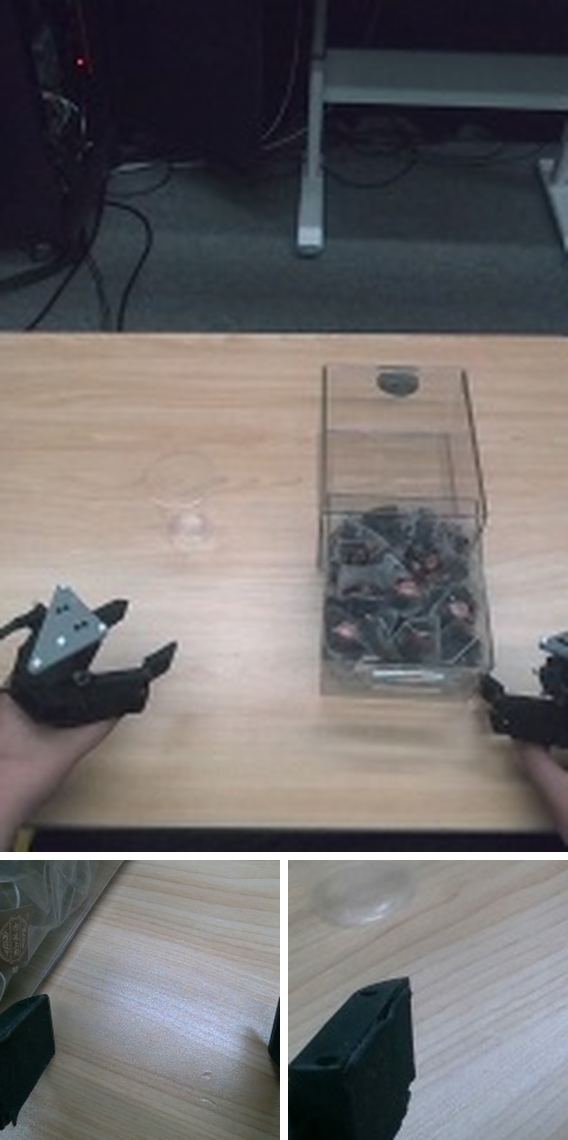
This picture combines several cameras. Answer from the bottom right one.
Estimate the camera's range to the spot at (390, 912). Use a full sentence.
From where the picture was taken, the spot at (390, 912) is about 225 millimeters away.
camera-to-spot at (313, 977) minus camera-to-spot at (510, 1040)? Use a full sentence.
From the viewpoint, the spot at (313, 977) is farther than the spot at (510, 1040) by approximately 30 millimeters.
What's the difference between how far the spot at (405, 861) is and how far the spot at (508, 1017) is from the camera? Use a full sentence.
The depth gap between the spot at (508, 1017) and the farther spot at (405, 861) is 32 millimeters.
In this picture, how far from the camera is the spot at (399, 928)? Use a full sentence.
The scene depth at the spot at (399, 928) is 220 millimeters.
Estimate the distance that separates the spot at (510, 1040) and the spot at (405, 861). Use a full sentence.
In the real scene, the spot at (510, 1040) and the spot at (405, 861) are separated by 93 millimeters, point to point.
